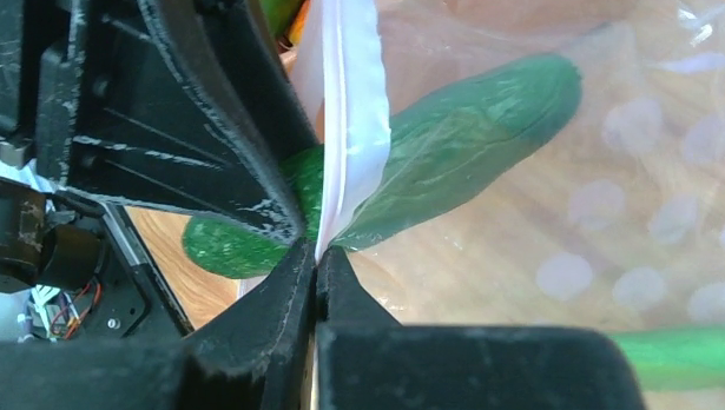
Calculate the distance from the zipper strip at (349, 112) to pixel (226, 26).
0.071 m.

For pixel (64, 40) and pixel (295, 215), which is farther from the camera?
Pixel (295, 215).

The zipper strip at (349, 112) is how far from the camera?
0.123 m.

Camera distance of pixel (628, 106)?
0.355 m.

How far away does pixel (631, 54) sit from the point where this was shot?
0.359 m.

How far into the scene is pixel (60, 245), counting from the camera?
0.449 m.

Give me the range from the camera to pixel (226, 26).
0.166 m.

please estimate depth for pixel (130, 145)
0.149 m.

